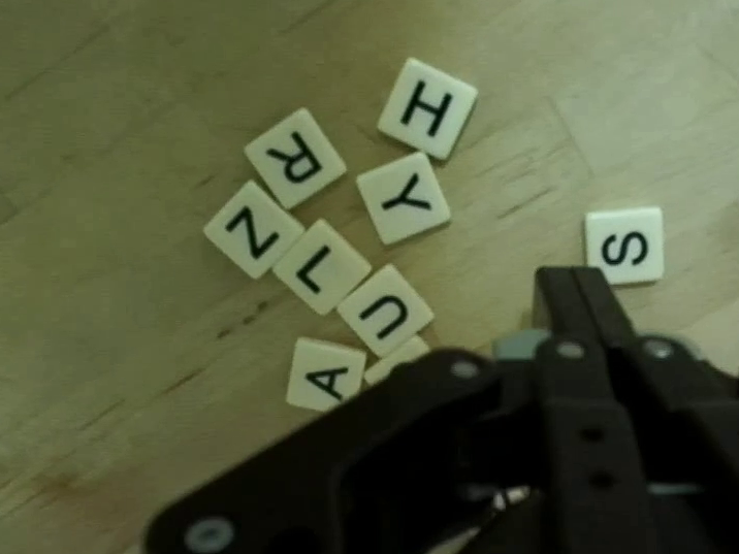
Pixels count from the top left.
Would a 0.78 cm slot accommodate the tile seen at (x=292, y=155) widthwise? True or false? False
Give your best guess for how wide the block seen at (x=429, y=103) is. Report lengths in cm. 1.9 cm
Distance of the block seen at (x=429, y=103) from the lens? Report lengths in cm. 18.1 cm
